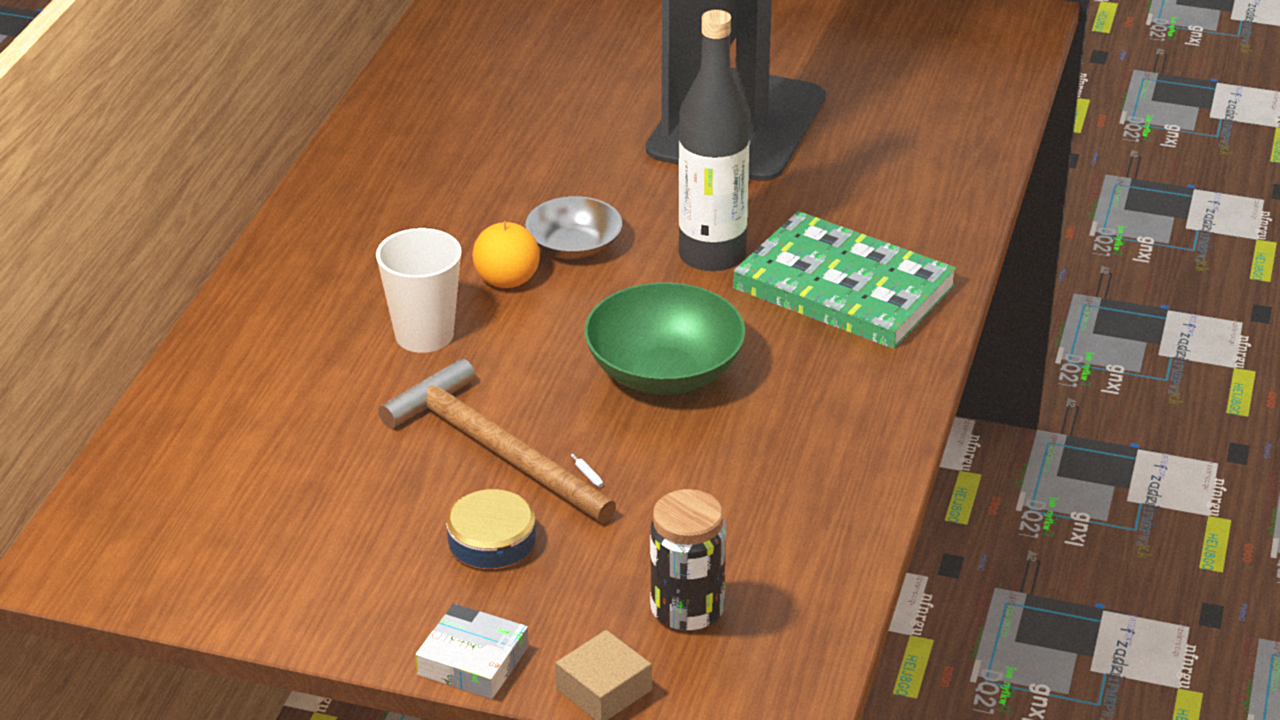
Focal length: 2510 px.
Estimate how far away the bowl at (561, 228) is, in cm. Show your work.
Physical size ≈ 10.6 cm
Endpoints: (526, 228), (620, 228)
Size in the image = 620 − 526 = 94 px
Distance = focal length × physical size / size in the image = 2510 × 10.6 / 94 = 283.0 cm
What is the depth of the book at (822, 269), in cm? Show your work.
Physical size ≈ 20.6 cm
Endpoints: (760, 246), (930, 310)
Size in the image = √((930 − 760)² + (310 − 246)²) = 182 px
Distance = focal length × physical size / size in the image = 2510 × 20.6 / 182 = 284.1 cm
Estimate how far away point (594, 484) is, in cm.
249.5
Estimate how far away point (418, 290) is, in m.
2.608
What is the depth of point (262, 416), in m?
2.586
